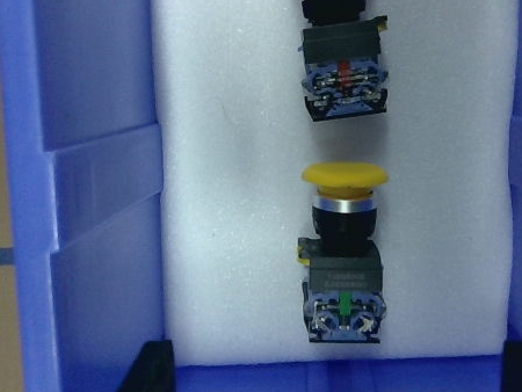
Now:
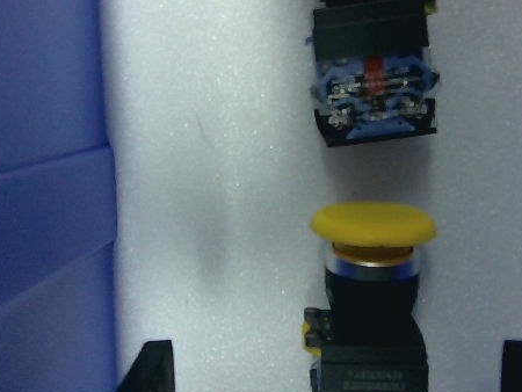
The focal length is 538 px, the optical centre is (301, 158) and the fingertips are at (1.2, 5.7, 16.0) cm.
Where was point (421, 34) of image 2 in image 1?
[375, 45]
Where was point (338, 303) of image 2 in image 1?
[320, 228]
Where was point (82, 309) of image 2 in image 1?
[141, 238]
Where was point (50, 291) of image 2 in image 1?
[118, 226]
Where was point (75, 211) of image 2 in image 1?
[137, 168]
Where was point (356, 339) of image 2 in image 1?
[333, 252]
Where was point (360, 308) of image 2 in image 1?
[336, 232]
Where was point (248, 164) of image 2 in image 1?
[257, 135]
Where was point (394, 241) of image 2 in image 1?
[357, 184]
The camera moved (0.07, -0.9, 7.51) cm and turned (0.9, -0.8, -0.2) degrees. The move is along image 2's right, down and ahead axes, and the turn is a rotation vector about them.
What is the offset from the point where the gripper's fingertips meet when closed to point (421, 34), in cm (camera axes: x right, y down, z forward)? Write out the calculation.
In image 1: (375, 45)
Lens distortion: small
Corrected for the turn = (375, 45) rotated by (-0.9, 0.8, 0.2) degrees = (383, 54)
Disparity in x = 383 − 421 = -38 px
Pixels from centre = 383 − 301 = 82 px
Depth = (focal length × move right − pixels from centre × move ahead) ÷ disparity = (538 × 0.07 − 82 × 7.51) ÷ (-38) = (37.66 − 615.82) ÷ (-38) = -578.16 ÷ (-38) = 15.2 cm
Right of the camera = (x − centre x) × depth ÷ focal length = (421 − 301) × 15.2 ÷ 538 = 3.4 cm
Down from the camera = (y − centre y) × depth ÷ focal length = (34 − 158) × 15.2 ÷ 538 = -3.5 cm
From the fingertips = (right, down, depth) − fingertips = (3.4, -3.5, 15.2) − (1.2, 5.7, 16.0) = (2.2, -9.2, -0.8) cm
Would the fingertips close on that exact spot? no
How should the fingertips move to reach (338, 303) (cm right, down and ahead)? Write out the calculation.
In image 1: (320, 228)
Lens distortion: small
Corrected for the turn = (320, 228) rotated by (-0.9, 0.8, 0.2) degrees = (327, 237)
Disparity in y = 237 − 303 = -66 px
Pixels from centre = 237 − 158 = 79 px
Depth = (focal length × move down − pixels from centre × move ahead) ÷ disparity = (538 × (-0.9) − 79 × 7.51) ÷ (-66) = (-484.2 − 593.29) ÷ (-66) = -1077.49 ÷ (-66) = 16.3 cm
Right of the camera = (x − centre x) × depth ÷ focal length = (338 − 301) × 16.3 ÷ 538 = 1.1 cm
Down from the camera = (y − centre y) × depth ÷ focal length = (303 − 158) × 16.3 ÷ 538 = 4.4 cm
From the fingertips = (right, down, depth) − fingertips = (1.1, 4.4, 16.3) − (1.2, 5.7, 16.0) = (-0.1, -1.3, 0.3) cm
Would the fingertips close on that exact spot? maybe
